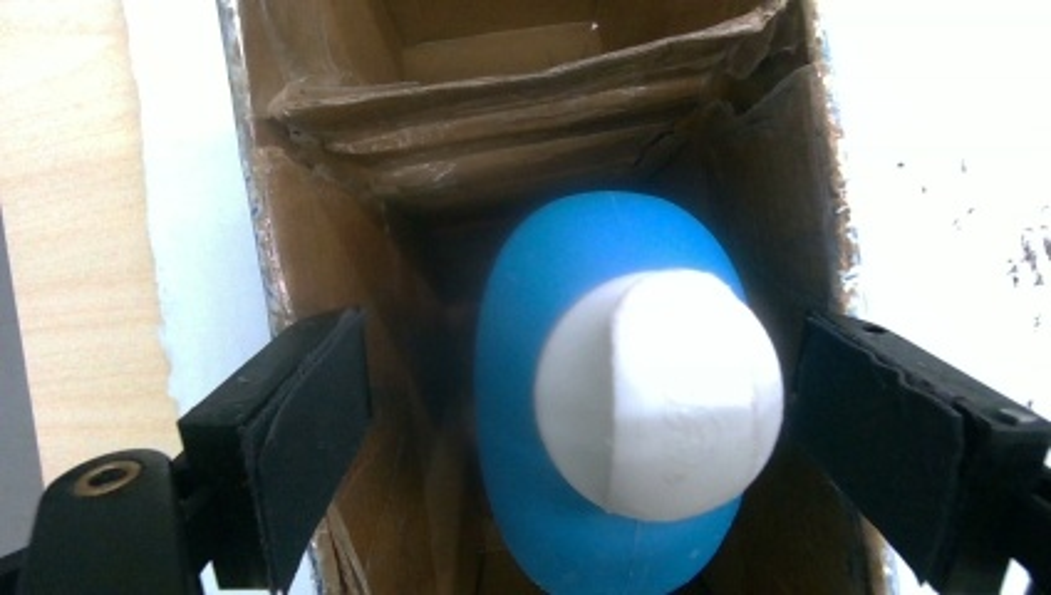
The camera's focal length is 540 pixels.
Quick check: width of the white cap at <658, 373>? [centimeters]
About 3.0 cm, judging by the image.
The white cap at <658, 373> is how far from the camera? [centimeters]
Roughly 6.2 cm from the viewpoint.
